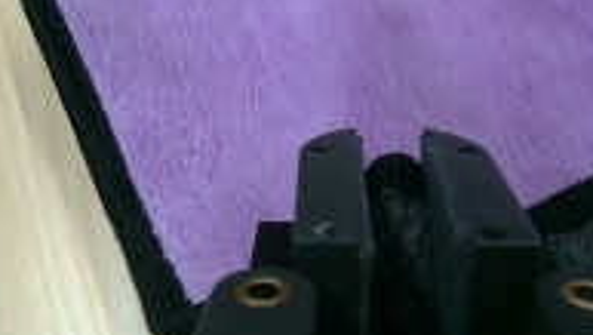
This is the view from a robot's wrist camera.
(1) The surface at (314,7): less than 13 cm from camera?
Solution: No
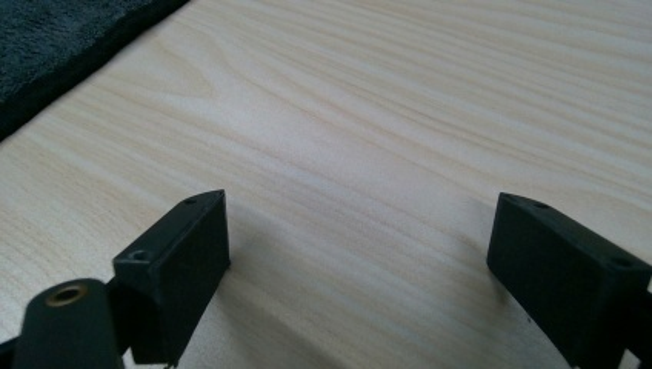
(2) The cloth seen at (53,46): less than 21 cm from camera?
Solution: Yes
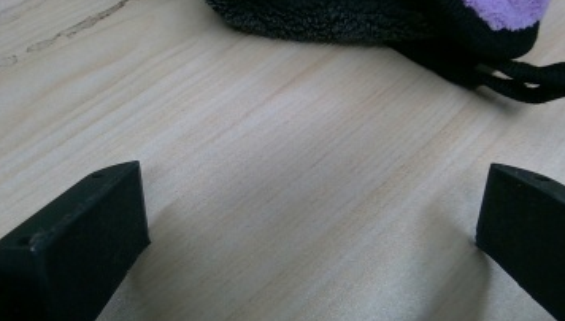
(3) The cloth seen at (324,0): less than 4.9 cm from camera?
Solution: No
